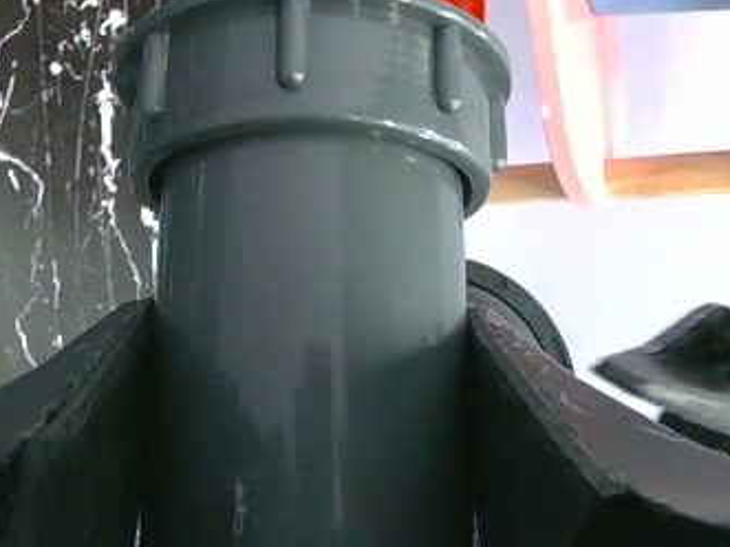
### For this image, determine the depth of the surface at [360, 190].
0.120 m.

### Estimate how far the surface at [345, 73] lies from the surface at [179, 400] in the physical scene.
0.051 m.

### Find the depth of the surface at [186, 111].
0.120 m.

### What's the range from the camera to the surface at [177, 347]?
0.122 m.

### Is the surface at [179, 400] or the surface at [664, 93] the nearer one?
The surface at [179, 400].

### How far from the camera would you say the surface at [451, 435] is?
0.124 m.

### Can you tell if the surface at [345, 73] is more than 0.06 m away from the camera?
Yes.

